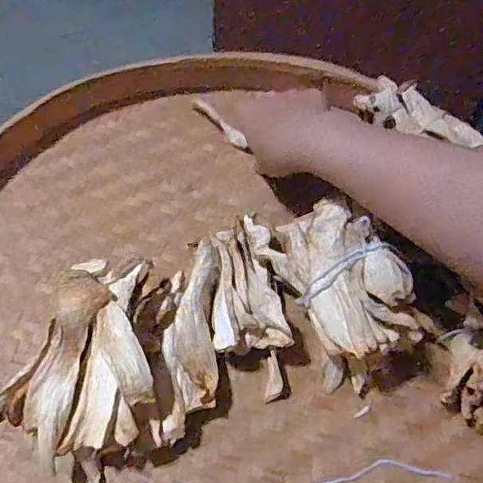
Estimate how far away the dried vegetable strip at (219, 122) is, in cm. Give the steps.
Edge pixels: (194, 99), (249, 150)
Real size ≈ 7.9 cm
Size in the image = √((249 − 194)² + (150 − 99)²) = 75 px
Focal length ≈ 520 px
Depth = focal length × real size ÷ size in the image = 520 × 7.9 ÷ 75 = 54.8 cm
